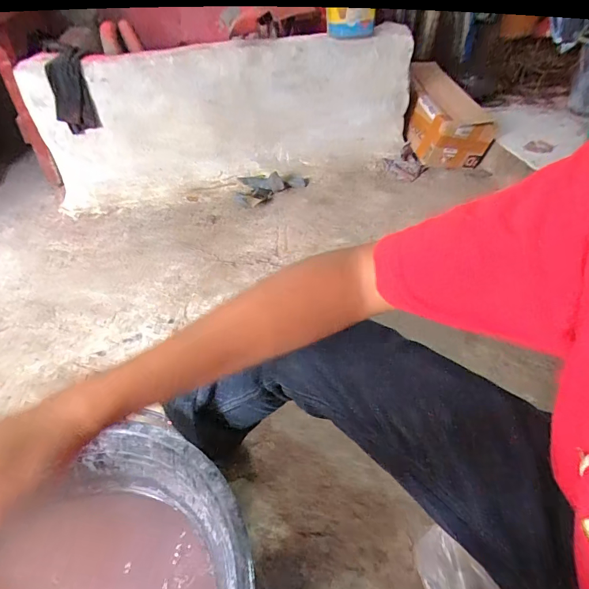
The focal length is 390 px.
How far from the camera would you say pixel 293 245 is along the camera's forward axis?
127.2cm

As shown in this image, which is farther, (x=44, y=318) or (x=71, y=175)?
(x=71, y=175)

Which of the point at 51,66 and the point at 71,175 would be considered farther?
the point at 71,175

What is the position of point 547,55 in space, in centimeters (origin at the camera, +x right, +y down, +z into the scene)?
(141.8, -134.0, 219.8)

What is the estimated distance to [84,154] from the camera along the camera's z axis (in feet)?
4.46

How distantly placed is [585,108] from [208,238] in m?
1.98

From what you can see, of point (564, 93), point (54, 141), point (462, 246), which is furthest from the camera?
point (564, 93)

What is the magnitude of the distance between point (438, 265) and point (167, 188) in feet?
4.52

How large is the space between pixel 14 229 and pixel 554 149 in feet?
6.68

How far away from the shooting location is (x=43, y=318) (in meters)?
1.06

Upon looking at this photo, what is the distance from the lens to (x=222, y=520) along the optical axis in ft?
1.66

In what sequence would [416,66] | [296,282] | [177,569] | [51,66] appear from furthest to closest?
[416,66] > [51,66] > [177,569] > [296,282]

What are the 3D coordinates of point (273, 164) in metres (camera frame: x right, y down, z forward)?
(-0.079, -0.489, 1.474)

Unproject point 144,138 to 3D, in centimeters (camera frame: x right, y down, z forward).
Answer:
(-52.2, -54.4, 136.3)

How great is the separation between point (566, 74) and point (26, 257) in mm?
2837

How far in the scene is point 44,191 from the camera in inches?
63.38

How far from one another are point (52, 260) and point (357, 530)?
3.840 ft

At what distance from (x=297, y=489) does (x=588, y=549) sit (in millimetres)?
508

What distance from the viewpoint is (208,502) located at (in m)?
0.54

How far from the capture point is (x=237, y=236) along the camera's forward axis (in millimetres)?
1279

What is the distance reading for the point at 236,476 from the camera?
2.339ft

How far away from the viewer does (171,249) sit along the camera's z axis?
123.4 cm

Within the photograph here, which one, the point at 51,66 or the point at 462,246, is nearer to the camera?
the point at 462,246
